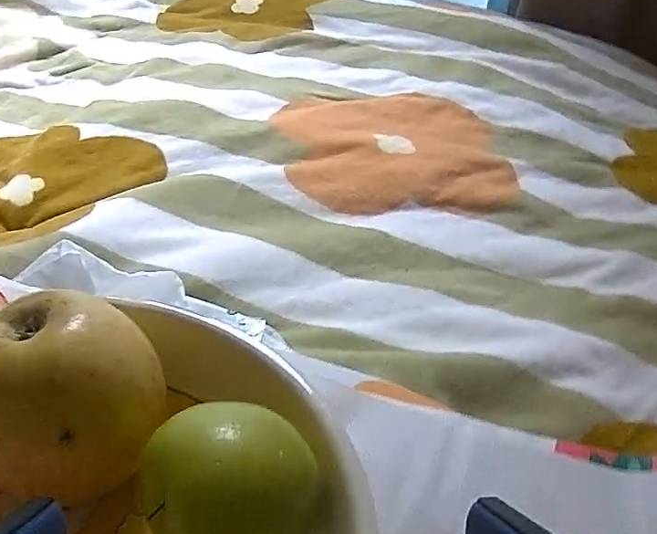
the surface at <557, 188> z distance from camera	74 centimetres
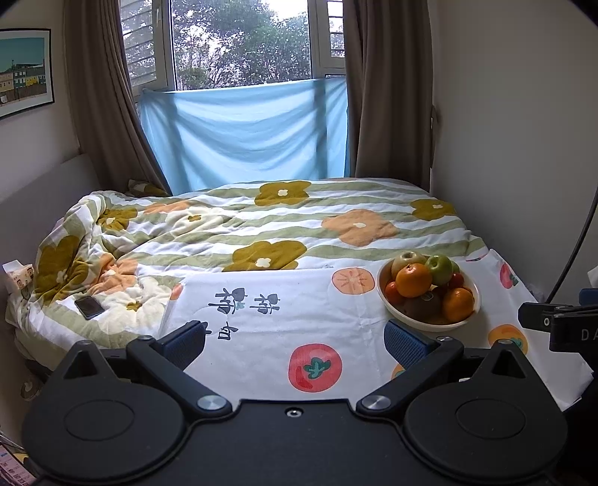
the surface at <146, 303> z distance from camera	77 centimetres
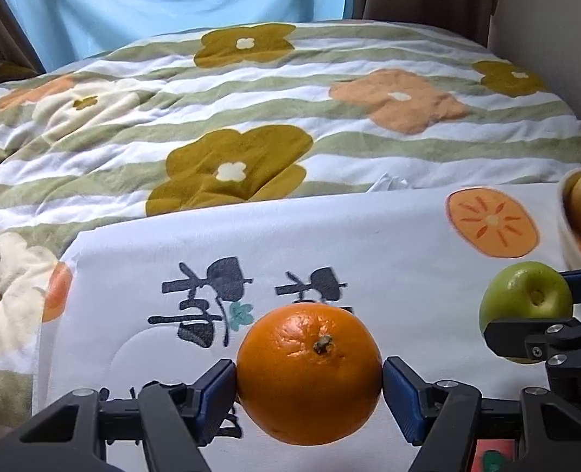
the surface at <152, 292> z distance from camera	26 centimetres
